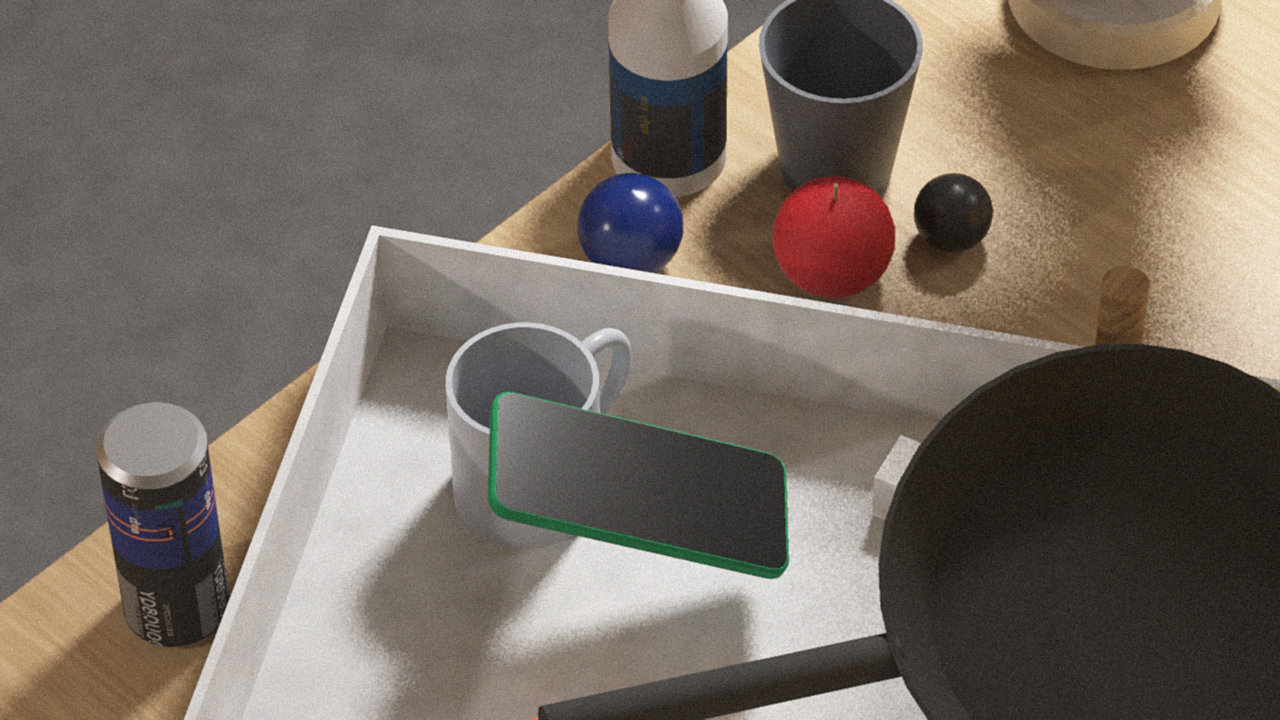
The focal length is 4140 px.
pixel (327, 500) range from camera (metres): 2.1
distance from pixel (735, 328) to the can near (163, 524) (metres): 0.3
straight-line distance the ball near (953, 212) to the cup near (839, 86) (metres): 0.1
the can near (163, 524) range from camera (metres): 2.0
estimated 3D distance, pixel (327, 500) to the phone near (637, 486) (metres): 0.2
